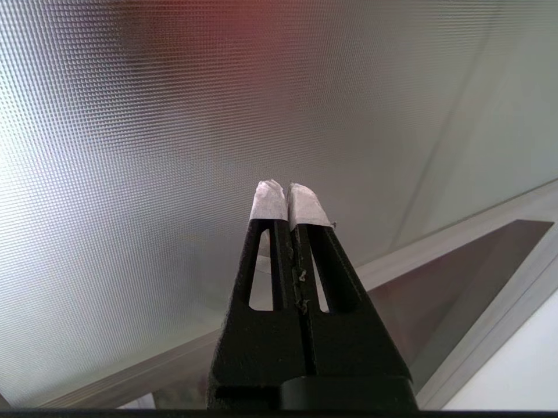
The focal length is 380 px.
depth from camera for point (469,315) about 57.3cm
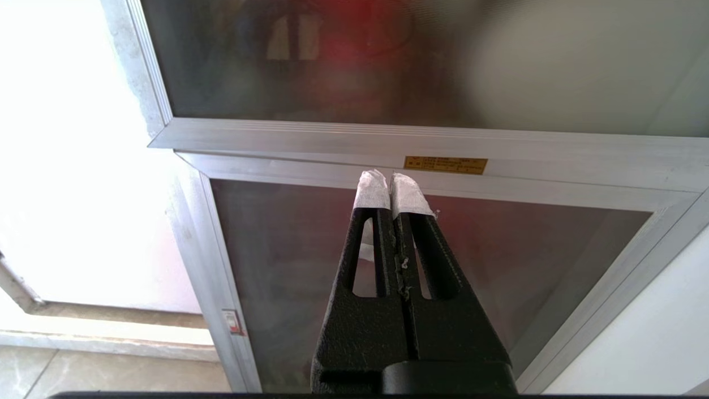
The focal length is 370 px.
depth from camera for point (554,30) about 33.0cm
